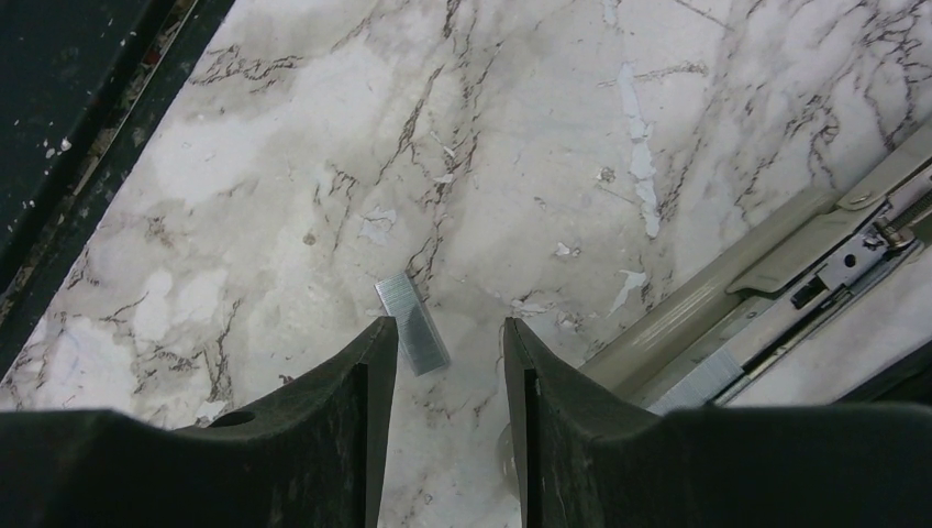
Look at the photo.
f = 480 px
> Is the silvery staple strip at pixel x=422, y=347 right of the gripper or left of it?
left
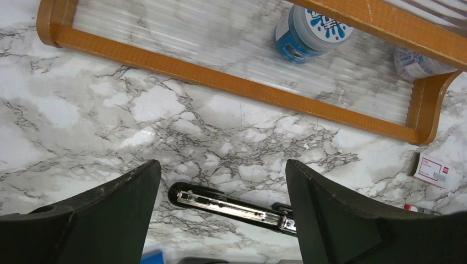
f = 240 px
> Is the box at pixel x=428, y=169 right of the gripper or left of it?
right
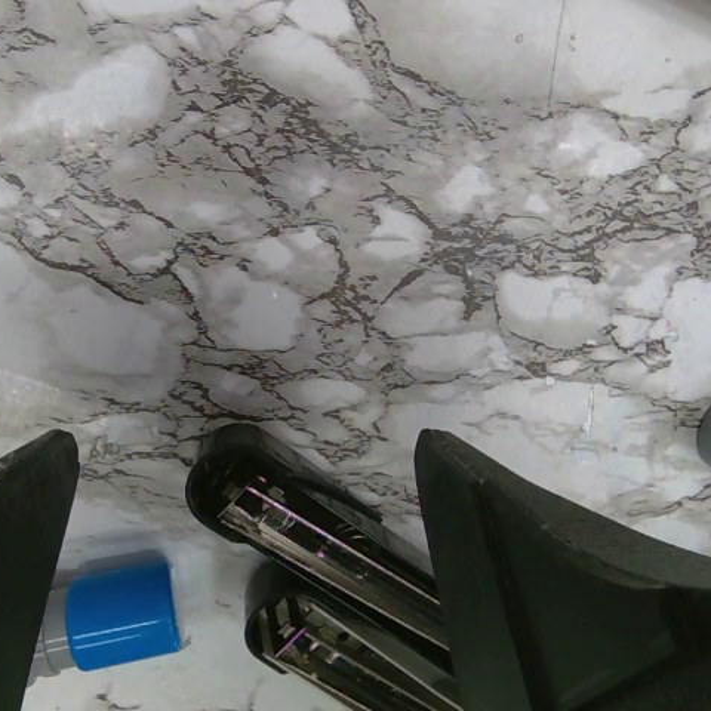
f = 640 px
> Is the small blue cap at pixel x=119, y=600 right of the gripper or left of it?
left
